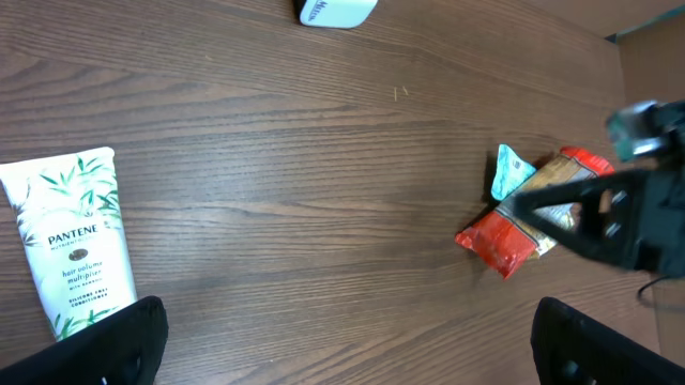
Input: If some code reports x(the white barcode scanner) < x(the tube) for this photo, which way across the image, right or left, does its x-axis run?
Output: left
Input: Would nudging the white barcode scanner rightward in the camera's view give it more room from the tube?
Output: yes
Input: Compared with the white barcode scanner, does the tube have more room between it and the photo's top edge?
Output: yes
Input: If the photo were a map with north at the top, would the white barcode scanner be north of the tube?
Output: yes
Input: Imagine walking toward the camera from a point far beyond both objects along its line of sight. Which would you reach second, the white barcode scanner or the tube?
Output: the tube
